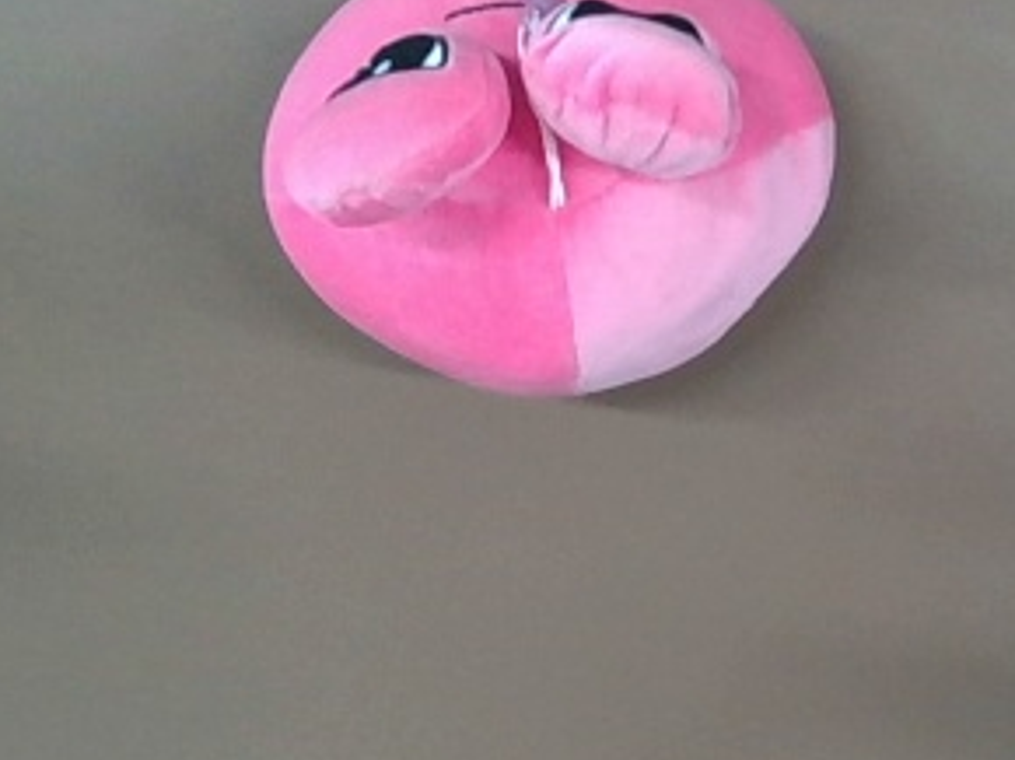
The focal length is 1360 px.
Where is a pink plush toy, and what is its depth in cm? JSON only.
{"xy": [551, 152], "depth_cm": 36.2}
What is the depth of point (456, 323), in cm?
40.7
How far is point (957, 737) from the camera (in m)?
0.587
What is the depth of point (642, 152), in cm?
33.8
